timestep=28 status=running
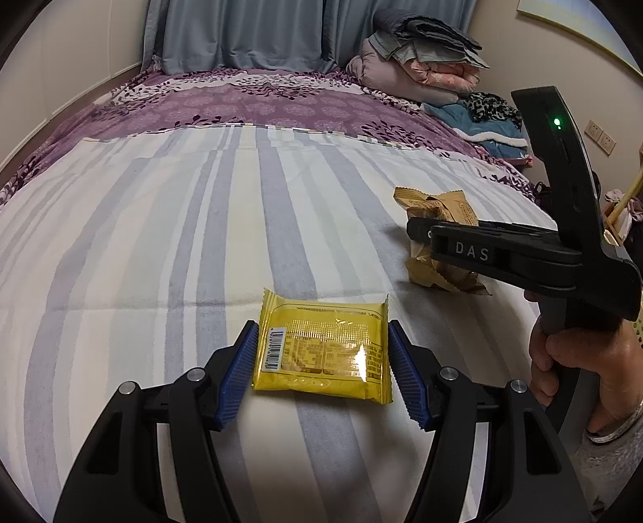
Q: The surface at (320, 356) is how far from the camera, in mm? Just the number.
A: 107
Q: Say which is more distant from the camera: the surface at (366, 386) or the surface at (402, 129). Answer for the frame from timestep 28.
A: surface at (402, 129)
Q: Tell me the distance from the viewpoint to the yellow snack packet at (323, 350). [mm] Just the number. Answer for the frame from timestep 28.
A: 109
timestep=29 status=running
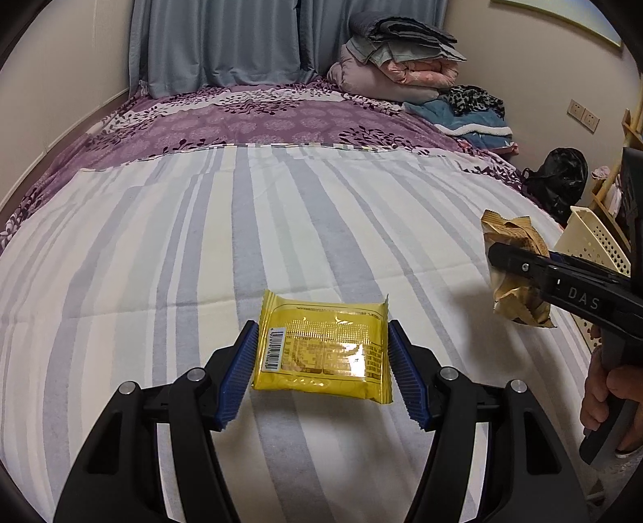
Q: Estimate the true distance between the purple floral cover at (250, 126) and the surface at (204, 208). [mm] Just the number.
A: 515
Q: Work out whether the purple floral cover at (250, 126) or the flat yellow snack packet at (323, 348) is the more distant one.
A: purple floral cover
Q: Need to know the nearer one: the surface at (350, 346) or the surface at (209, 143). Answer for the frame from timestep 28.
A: surface at (350, 346)
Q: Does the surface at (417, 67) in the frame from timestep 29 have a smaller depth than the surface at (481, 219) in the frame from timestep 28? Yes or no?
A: no
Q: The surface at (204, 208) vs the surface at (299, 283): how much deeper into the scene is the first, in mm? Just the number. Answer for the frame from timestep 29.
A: 70
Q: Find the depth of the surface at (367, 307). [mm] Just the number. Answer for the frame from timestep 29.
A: 123
